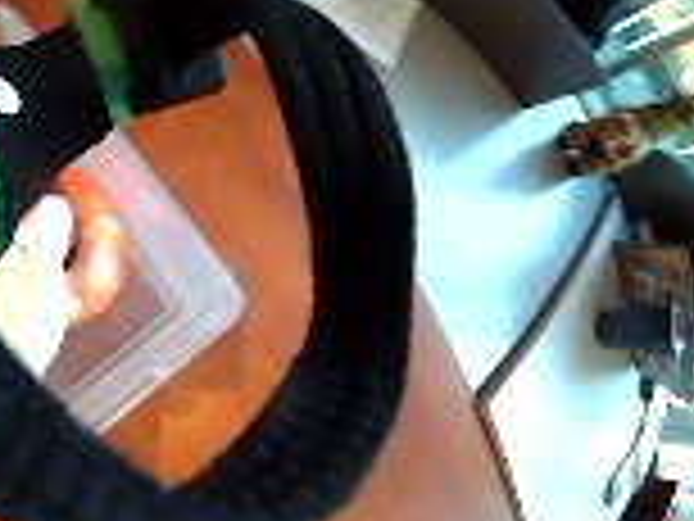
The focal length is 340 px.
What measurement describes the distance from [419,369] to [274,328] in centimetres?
18.3

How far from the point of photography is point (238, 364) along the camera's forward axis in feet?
0.914

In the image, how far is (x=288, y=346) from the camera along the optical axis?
30.1 centimetres

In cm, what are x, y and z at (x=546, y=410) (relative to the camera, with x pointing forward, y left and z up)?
(49.2, -33.1, -21.3)

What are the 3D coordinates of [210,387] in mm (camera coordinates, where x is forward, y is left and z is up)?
(264, 114, -109)

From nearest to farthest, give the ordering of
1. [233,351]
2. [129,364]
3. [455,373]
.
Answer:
[129,364] < [233,351] < [455,373]

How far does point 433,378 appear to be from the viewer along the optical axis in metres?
0.395

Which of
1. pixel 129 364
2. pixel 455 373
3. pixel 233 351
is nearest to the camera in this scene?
pixel 129 364

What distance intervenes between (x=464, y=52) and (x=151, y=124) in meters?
0.510

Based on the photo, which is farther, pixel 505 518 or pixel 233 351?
pixel 505 518

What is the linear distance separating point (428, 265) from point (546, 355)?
270 millimetres

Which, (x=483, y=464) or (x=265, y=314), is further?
(x=483, y=464)

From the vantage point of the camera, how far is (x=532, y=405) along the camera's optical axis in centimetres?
47.6

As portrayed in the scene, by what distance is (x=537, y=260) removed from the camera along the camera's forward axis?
522 millimetres

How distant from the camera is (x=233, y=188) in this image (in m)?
0.296

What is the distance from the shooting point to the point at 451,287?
424 mm

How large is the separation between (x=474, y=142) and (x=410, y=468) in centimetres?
43.6

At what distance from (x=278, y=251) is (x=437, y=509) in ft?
1.279

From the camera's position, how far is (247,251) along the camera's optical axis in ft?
0.965

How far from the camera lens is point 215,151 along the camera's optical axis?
0.292 metres

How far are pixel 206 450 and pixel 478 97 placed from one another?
59.7 centimetres

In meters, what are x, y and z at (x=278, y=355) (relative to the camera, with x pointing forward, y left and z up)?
(0.296, 0.059, -0.085)
